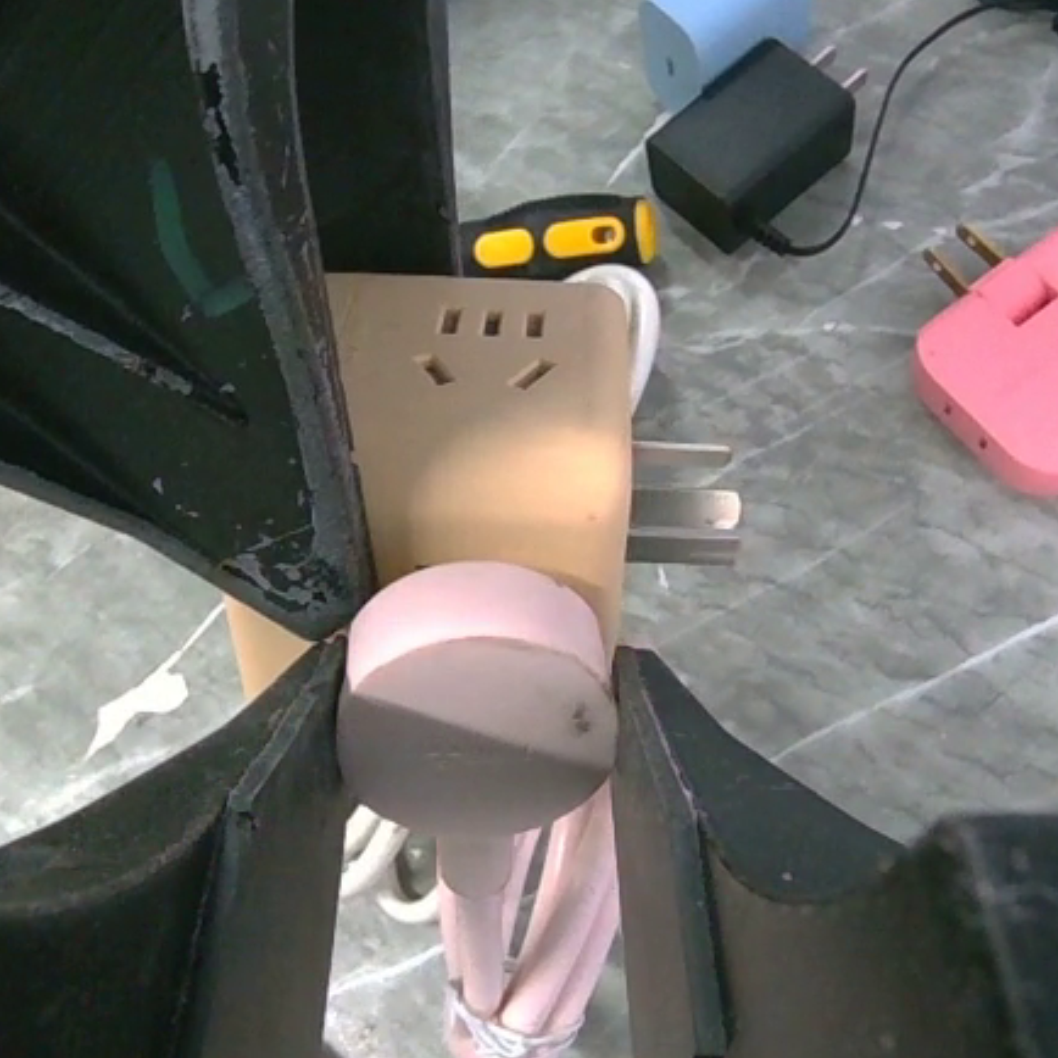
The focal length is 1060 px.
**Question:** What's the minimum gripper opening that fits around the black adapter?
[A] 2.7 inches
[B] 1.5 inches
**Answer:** [B] 1.5 inches

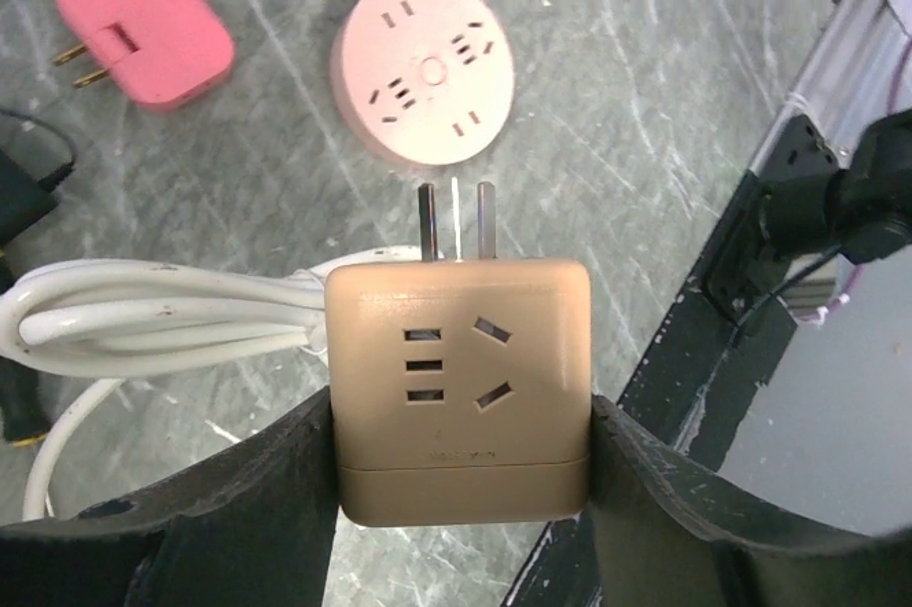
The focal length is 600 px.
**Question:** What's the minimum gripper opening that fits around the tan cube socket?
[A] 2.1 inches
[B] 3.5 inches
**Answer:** [A] 2.1 inches

